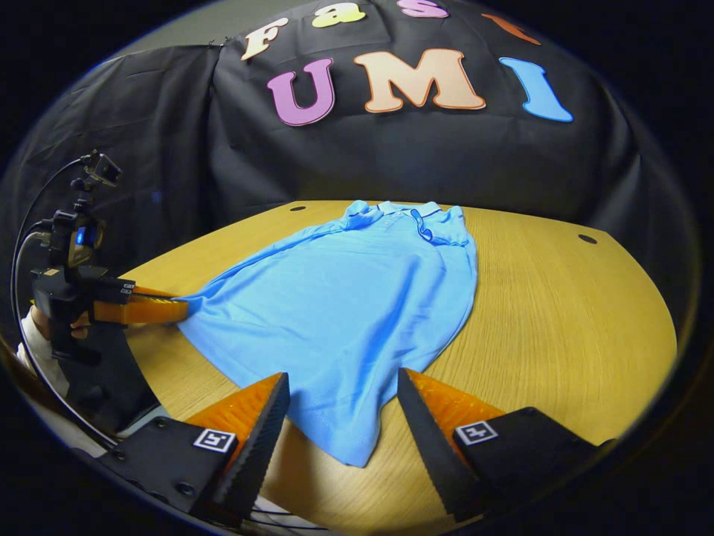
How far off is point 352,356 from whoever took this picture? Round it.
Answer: 19 cm.
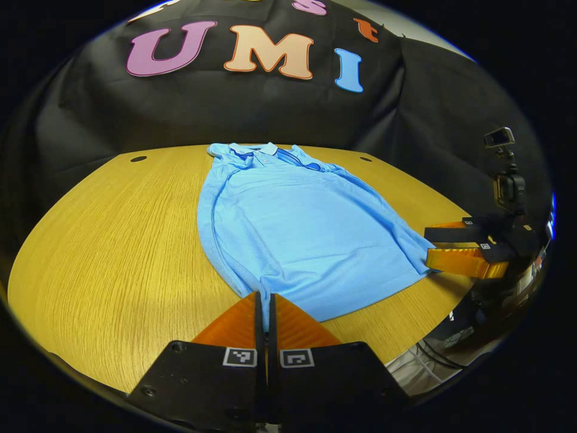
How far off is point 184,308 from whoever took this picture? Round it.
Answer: 12 cm.
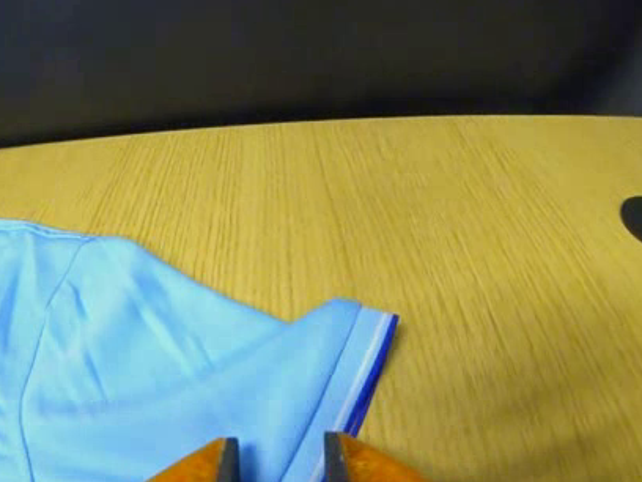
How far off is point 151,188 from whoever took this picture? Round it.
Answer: 29 cm.
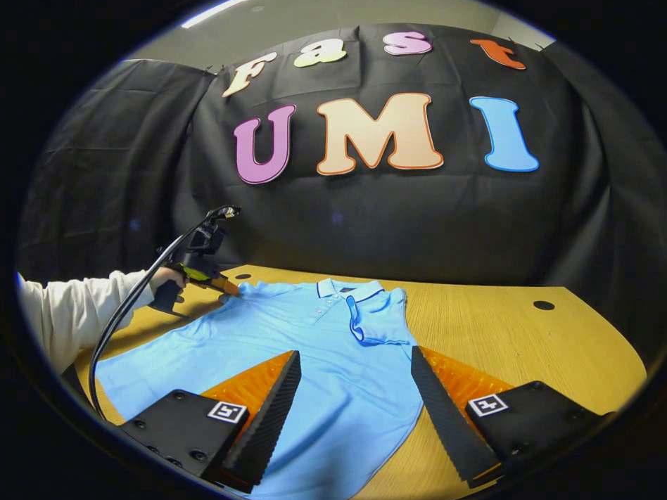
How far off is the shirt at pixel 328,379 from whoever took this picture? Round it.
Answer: 23 cm.
